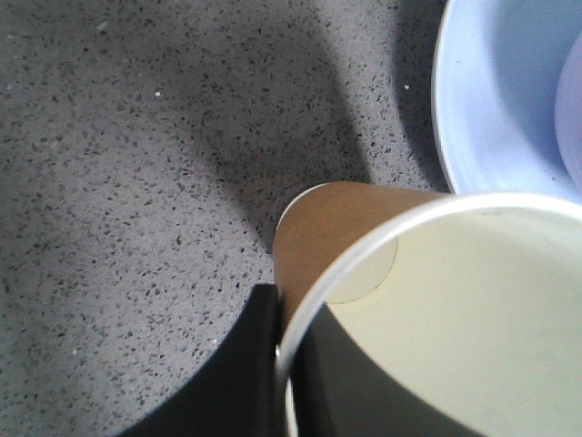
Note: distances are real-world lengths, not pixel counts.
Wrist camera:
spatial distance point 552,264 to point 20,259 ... 206 mm
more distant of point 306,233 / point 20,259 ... point 20,259
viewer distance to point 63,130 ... 203 mm
